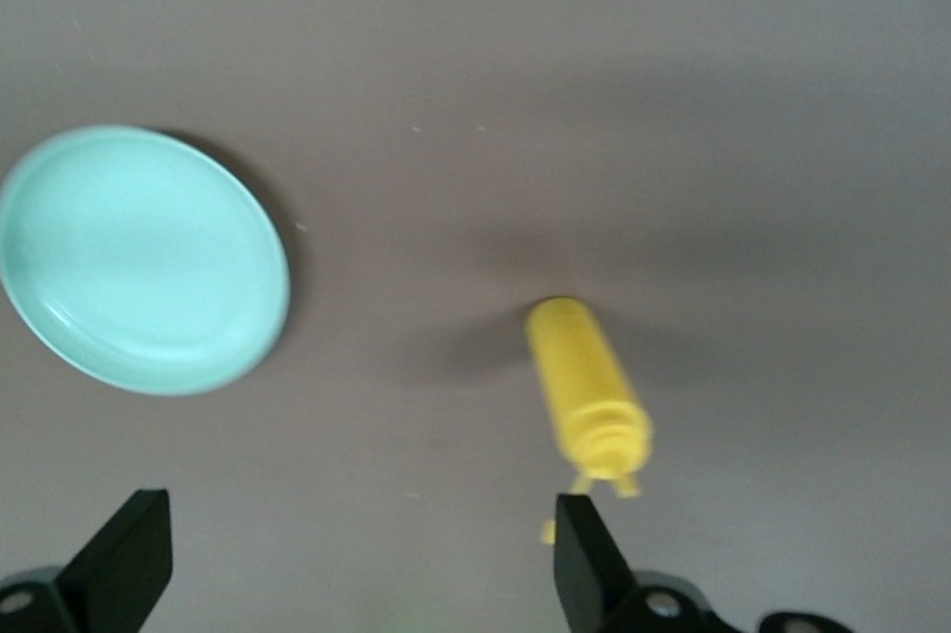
Hit the plate located at (141, 258) from its right side, as seen in the image: would it move toward the picture's middle? no
Suppose a robot must pull the plate located at (141, 258), not push it, so it ends up further off-centre in the image. Which side of the plate located at (141, 258) should the gripper hold, left or right? left
